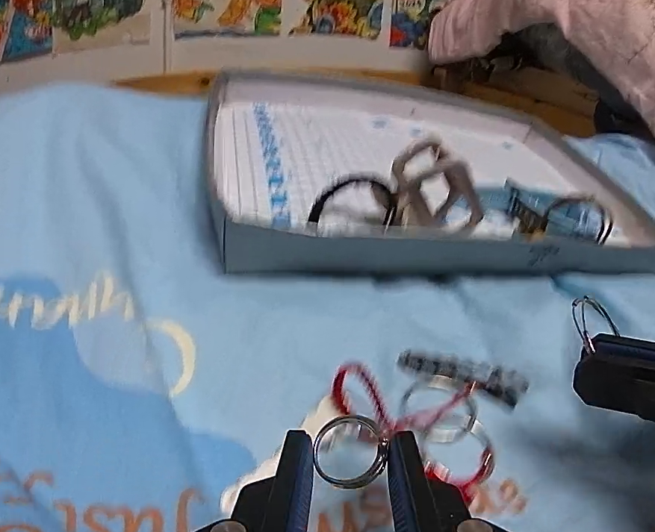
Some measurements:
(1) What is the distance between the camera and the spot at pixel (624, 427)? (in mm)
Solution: It's roughly 154 millimeters from the lens.
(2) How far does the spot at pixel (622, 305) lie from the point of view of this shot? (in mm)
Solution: 235 millimeters or so.
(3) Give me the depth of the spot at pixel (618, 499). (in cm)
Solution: Its depth is about 12.1 centimeters.
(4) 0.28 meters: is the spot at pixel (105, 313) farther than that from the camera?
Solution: no
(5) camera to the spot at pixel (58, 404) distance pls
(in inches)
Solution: The camera is 5.1 inches from the spot at pixel (58, 404).
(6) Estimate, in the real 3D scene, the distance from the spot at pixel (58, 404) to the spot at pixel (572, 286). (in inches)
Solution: Somewhere around 11.0 inches.
